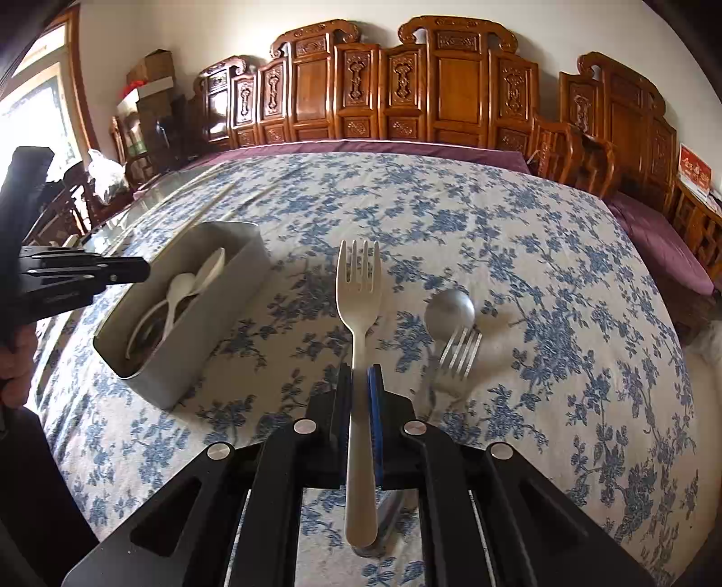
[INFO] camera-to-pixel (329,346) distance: 228 mm
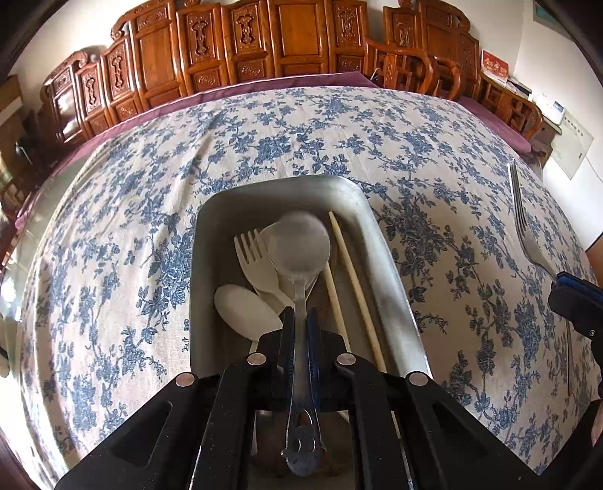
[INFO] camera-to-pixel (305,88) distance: 440 mm
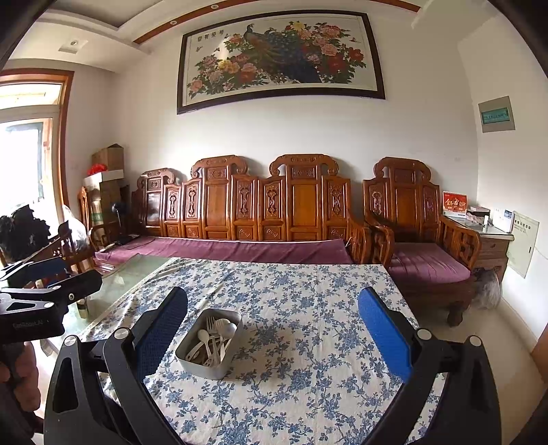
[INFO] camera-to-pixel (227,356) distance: 419 mm
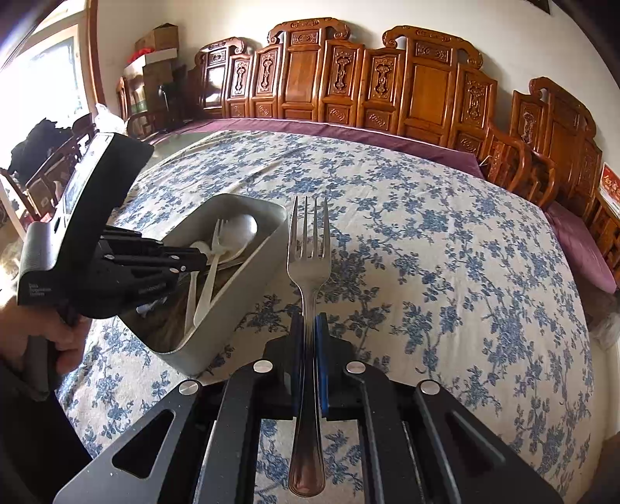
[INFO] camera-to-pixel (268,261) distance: 246 mm
